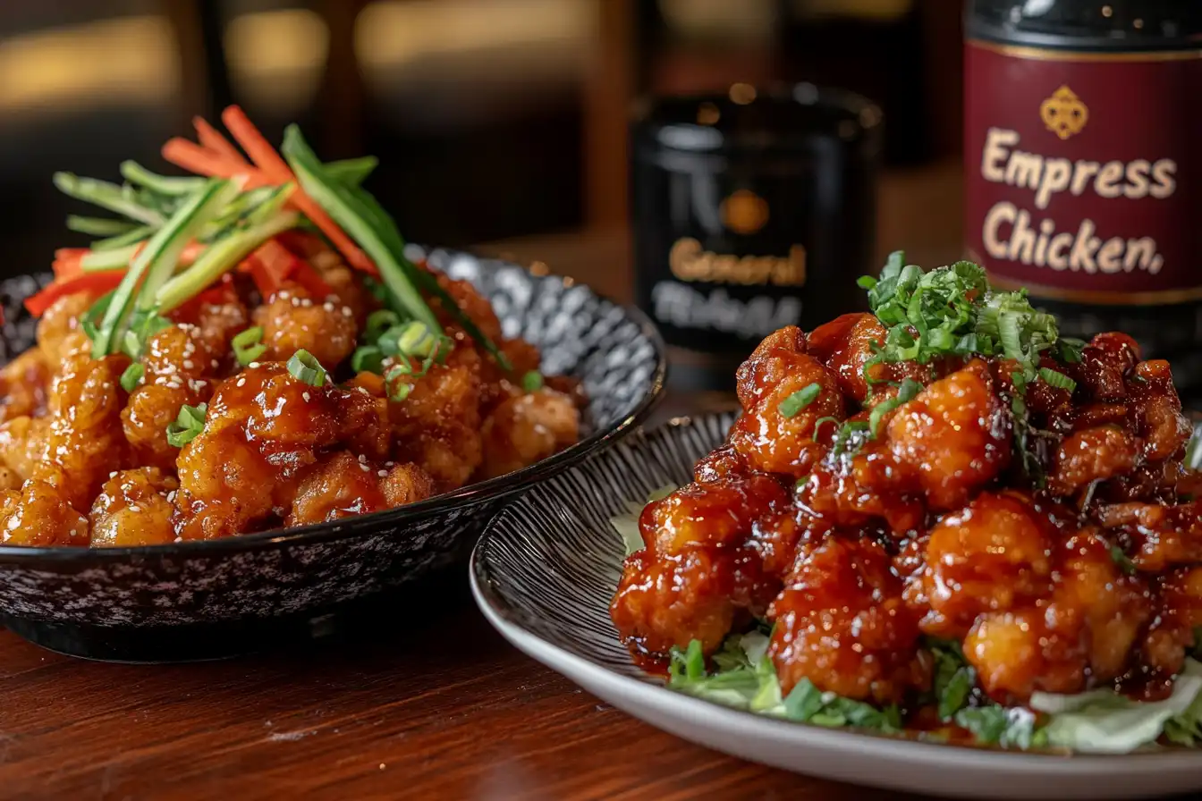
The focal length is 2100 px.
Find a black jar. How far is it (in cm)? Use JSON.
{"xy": [749, 219], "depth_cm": 68.6}
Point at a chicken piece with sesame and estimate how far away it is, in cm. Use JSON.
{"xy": [266, 448], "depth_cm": 51.6}
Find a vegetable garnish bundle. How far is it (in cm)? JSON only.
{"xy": [231, 235], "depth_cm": 58.6}
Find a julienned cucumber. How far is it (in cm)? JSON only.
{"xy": [160, 261], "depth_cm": 57.9}
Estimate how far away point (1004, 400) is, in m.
0.473
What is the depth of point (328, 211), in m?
0.606
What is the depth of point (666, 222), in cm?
70.0
